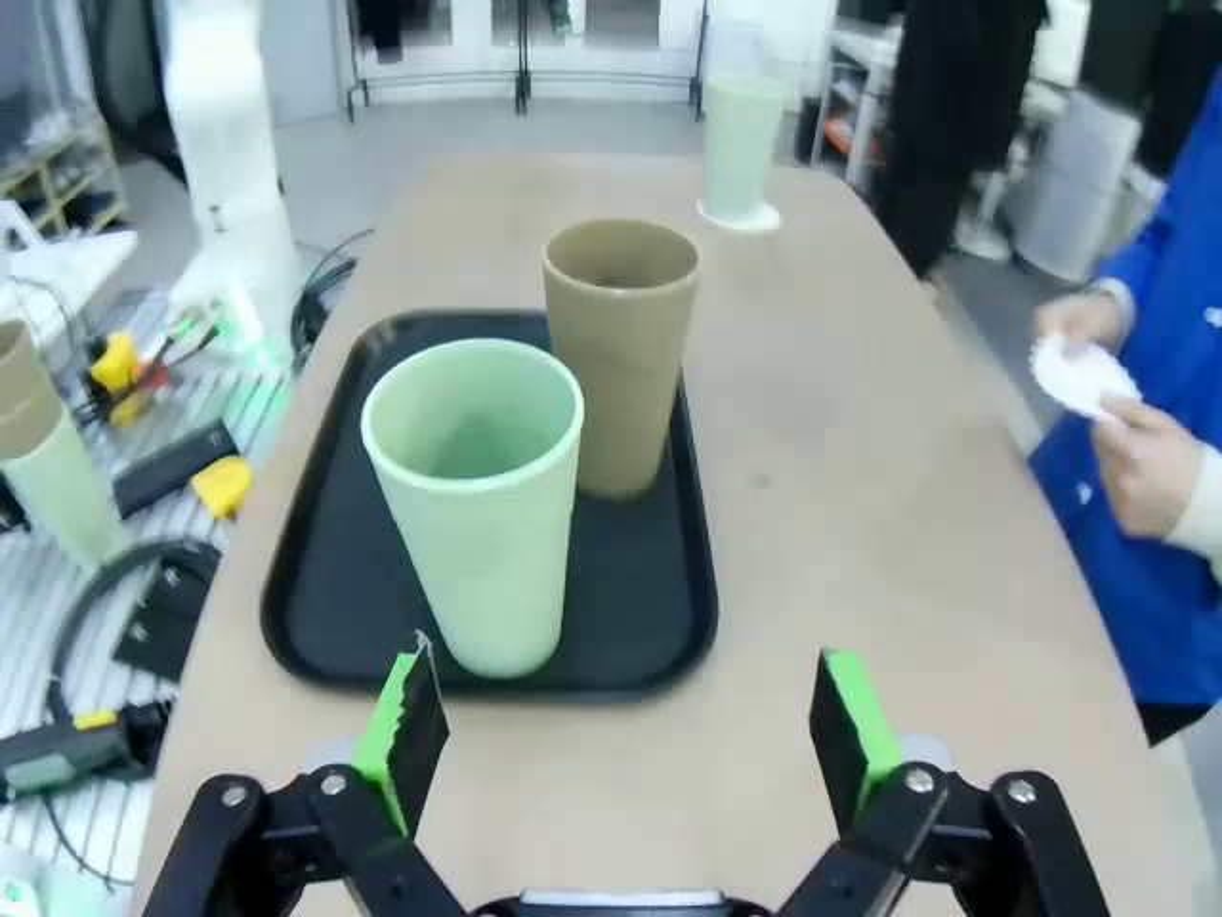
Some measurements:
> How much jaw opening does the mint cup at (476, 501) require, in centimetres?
roughly 7.8 centimetres
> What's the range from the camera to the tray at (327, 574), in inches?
roughly 15.4 inches
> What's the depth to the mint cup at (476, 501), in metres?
roughly 0.240 metres
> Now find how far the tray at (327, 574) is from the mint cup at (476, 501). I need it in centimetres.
roughly 20.3 centimetres
